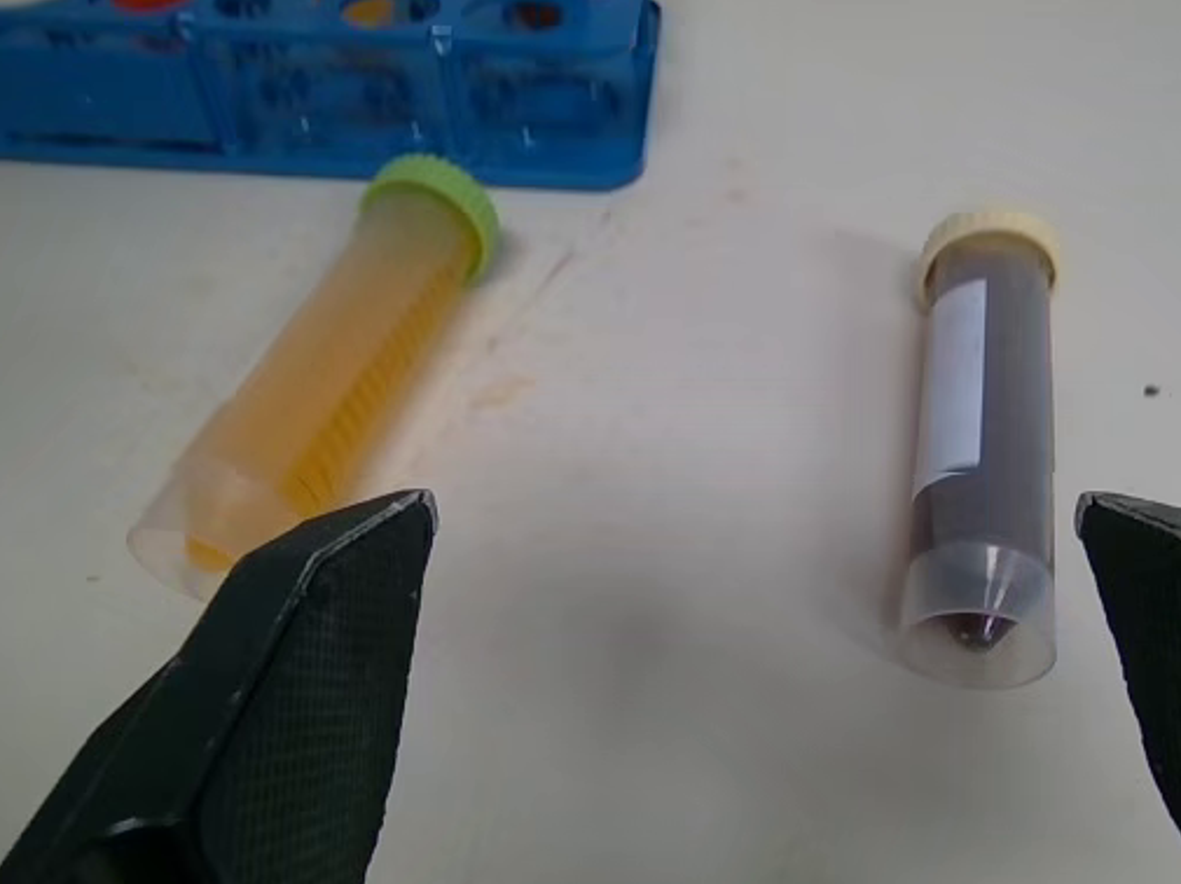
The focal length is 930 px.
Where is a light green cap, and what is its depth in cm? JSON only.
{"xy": [412, 171], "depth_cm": 23.3}
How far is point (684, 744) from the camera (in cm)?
16.7
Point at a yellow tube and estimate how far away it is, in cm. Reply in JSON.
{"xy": [277, 457], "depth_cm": 18.3}
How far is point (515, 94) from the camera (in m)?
0.27
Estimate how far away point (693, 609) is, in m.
0.19
